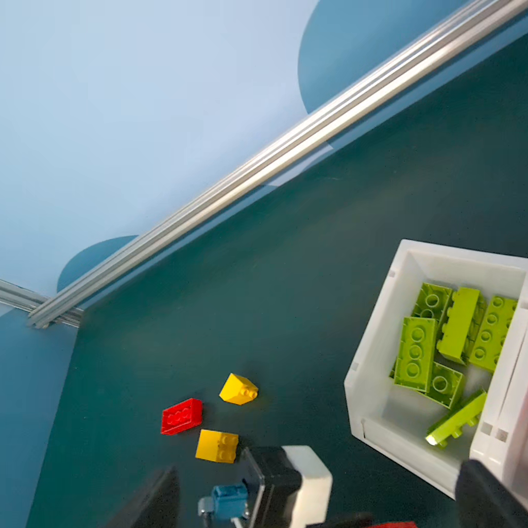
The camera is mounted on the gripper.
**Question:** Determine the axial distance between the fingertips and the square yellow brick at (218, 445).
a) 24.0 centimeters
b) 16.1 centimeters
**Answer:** a

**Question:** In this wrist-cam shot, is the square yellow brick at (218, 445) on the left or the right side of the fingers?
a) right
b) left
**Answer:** b

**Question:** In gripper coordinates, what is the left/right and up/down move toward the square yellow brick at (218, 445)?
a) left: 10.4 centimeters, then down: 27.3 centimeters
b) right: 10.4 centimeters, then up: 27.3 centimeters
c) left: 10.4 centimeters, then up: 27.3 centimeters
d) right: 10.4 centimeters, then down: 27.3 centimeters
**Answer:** a

